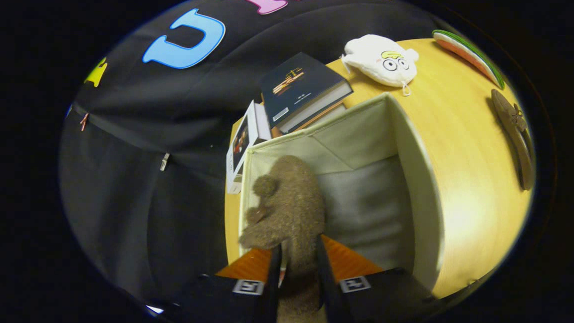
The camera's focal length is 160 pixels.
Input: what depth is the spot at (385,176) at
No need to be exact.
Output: 0.24m
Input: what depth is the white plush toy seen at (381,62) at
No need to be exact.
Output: 0.24m
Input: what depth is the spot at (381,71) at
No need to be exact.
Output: 0.25m
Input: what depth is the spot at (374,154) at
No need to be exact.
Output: 0.23m
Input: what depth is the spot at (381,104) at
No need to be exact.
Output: 0.13m
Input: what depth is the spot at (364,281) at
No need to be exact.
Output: 0.05m
